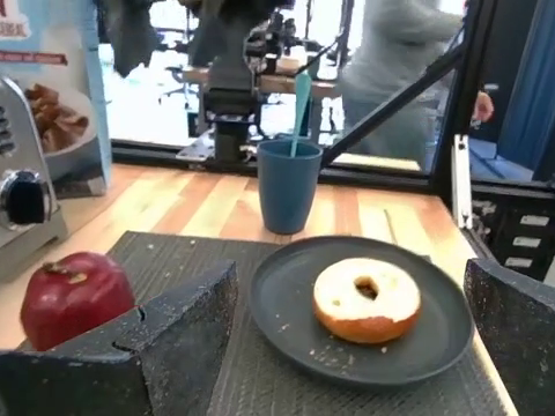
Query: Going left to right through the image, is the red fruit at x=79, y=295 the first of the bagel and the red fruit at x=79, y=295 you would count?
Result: Yes.
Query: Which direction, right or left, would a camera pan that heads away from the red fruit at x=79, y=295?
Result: Right.
